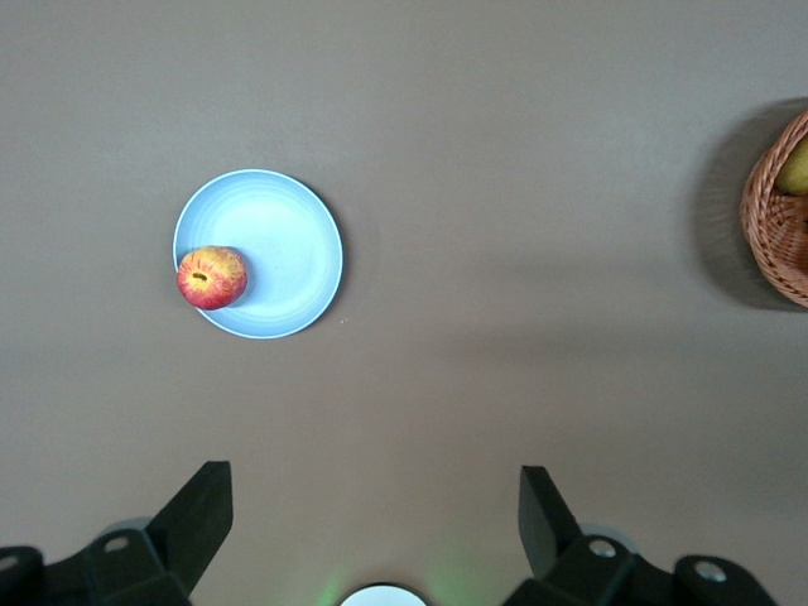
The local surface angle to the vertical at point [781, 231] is 87 deg.
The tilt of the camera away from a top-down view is 12 deg.
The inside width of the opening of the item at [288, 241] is 0.19 metres.
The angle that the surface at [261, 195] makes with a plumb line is 78 deg.
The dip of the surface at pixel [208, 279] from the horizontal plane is 3 deg.
